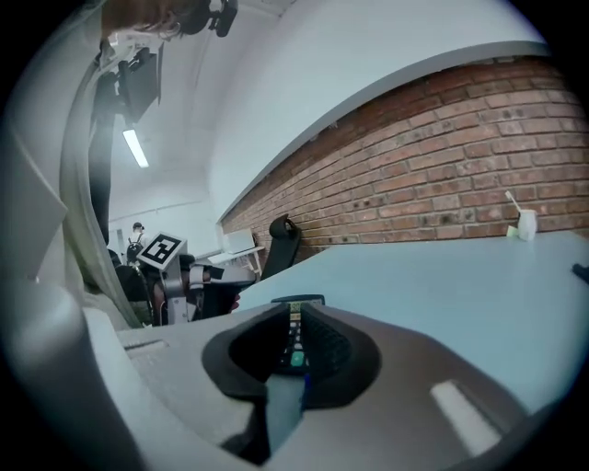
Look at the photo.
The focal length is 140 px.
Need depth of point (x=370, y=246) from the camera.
64.1 centimetres
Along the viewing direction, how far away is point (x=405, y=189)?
49.2 centimetres
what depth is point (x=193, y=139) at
210.8 centimetres
